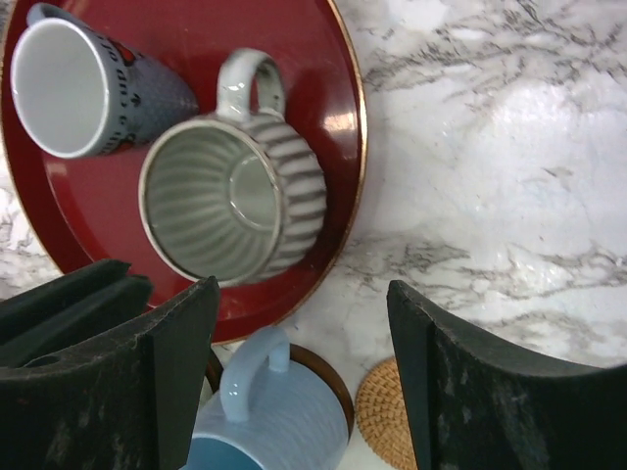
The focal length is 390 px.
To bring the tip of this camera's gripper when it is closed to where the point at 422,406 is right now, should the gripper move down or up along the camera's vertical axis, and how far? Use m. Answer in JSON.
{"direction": "down", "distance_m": 0.024}

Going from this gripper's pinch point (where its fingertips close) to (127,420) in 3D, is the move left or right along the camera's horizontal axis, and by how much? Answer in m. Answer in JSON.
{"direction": "left", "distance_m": 0.033}

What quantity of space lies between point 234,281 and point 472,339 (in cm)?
13.9

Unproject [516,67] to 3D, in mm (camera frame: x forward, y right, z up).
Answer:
(209, 110, 94)

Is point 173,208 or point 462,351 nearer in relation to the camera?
point 462,351

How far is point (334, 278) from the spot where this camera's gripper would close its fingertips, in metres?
0.125

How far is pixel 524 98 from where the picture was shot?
8.29 inches

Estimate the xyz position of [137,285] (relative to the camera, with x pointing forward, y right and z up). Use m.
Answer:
(0.149, -0.070, -0.019)

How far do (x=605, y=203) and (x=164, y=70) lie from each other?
10.69 inches

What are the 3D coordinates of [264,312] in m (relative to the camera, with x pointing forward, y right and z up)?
(0.287, -0.039, -0.056)

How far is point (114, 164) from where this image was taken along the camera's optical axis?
30.9 cm

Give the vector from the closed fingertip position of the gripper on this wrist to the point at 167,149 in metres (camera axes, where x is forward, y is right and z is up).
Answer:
(0.054, -0.073, 0.066)

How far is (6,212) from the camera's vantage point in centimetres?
37.0

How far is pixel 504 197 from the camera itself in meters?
0.225

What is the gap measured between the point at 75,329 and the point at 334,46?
20.4 cm

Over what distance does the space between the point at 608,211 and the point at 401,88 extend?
135 mm

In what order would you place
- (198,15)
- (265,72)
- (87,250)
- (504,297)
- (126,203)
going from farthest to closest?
(87,250) > (126,203) > (198,15) > (504,297) > (265,72)

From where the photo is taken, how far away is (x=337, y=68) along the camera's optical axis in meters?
0.236

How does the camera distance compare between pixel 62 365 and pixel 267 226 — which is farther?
pixel 267 226

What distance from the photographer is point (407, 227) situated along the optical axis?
24.7 cm

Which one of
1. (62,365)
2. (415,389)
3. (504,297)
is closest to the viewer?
(62,365)

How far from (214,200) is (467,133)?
0.168 meters

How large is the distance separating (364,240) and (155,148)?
0.458 feet

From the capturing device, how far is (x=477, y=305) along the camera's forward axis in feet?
0.800

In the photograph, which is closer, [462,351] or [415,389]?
[462,351]

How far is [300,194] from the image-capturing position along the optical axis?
0.648ft

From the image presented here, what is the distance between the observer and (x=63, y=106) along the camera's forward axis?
22.2cm
